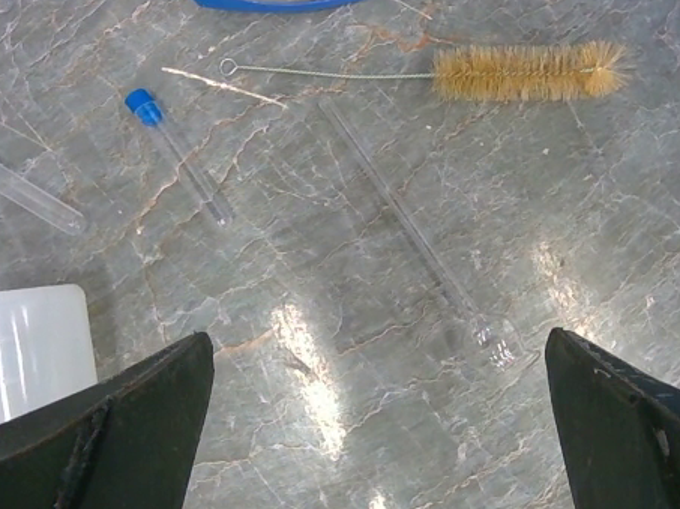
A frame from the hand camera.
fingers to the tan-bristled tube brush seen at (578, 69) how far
20.5 centimetres.
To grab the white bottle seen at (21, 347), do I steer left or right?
Left.
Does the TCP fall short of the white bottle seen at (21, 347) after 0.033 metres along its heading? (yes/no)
Yes.
